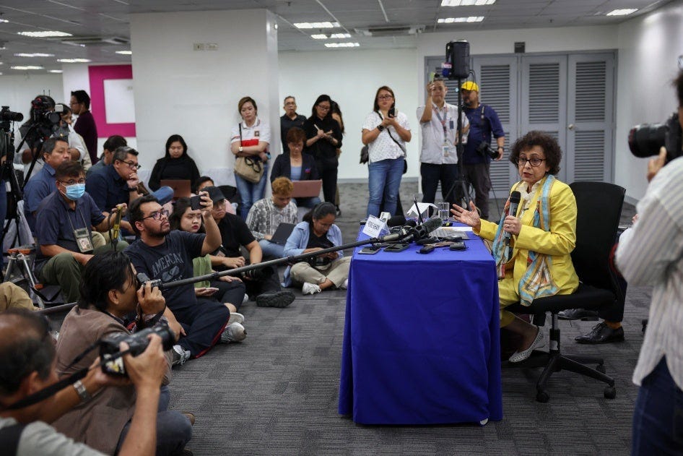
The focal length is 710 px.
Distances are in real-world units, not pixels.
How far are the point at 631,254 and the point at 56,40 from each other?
11213 millimetres

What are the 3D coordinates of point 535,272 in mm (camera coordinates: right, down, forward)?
(884, 204, 3229)

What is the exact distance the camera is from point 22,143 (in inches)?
222

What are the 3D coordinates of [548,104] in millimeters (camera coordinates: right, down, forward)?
(3117, -1860, 10664)

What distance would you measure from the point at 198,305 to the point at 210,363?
41cm

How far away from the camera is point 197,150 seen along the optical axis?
27.8ft

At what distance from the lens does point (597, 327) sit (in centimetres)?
418

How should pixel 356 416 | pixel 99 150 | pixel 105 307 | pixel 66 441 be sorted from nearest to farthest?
1. pixel 66 441
2. pixel 105 307
3. pixel 356 416
4. pixel 99 150

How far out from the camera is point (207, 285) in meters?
4.98

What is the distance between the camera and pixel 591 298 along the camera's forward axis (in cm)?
321

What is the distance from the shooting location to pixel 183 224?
4.67 metres

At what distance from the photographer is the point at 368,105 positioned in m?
14.0

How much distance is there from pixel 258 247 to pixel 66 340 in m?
3.18

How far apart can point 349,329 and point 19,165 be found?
18.7 feet

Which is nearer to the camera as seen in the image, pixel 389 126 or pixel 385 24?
pixel 389 126

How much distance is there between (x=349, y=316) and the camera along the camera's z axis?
2973 millimetres

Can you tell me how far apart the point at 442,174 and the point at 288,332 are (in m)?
3.14

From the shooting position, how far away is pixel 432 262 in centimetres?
288

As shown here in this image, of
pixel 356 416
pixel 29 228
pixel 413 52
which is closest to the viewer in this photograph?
pixel 356 416

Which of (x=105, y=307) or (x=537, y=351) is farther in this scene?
(x=537, y=351)

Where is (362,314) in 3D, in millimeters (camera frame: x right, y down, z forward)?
(88, 357, 2918)

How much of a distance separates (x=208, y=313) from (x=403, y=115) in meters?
3.67

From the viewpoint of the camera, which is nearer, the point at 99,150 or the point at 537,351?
the point at 537,351
